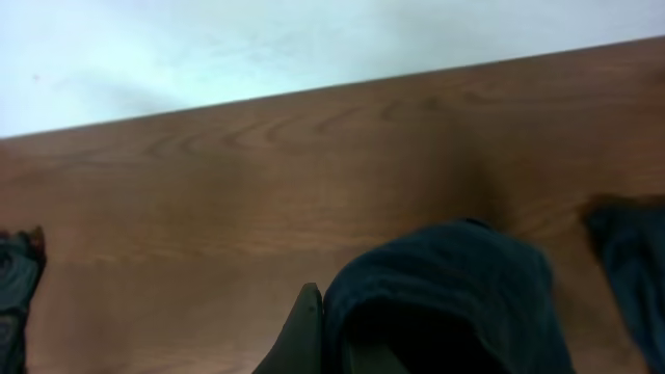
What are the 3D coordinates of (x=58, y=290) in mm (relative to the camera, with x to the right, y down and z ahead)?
(-552, 214, 680)

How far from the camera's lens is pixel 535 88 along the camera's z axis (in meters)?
0.621

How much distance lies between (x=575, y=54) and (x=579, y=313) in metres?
0.471

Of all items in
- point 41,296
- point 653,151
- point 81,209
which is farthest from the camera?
point 81,209

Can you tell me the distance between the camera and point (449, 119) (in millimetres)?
636

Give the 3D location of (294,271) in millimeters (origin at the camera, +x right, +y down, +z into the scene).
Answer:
(-60, 150, 587)

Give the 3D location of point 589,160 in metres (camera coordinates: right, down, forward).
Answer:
(0.428, -0.041, 0.548)

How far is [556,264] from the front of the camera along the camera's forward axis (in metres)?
0.500

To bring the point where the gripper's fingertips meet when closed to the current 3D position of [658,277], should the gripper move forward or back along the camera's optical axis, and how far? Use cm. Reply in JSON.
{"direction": "forward", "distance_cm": 31.5}

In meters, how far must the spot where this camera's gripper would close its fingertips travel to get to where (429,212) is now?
0.510

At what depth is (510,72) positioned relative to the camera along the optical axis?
647 millimetres

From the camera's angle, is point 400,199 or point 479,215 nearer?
point 479,215

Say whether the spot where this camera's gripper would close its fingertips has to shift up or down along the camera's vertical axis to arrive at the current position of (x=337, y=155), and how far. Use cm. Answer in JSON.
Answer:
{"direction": "up", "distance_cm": 9.3}

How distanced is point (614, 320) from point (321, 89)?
0.631 m

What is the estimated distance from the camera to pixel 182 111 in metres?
0.803

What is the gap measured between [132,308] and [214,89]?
469mm

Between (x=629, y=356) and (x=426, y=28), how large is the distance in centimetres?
57.1

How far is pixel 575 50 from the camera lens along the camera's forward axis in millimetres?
636

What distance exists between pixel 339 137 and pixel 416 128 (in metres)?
0.150

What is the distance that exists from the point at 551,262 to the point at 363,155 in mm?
351

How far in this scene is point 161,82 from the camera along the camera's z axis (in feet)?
2.347

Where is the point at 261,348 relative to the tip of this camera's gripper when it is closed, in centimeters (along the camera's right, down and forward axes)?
(-11.1, 23.2, 45.3)

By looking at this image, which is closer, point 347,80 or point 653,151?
point 653,151

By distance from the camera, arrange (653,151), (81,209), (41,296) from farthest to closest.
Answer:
(81,209) > (41,296) > (653,151)

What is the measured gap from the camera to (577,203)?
528 millimetres

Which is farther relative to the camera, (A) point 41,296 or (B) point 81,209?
(B) point 81,209

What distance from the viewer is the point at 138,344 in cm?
59.7
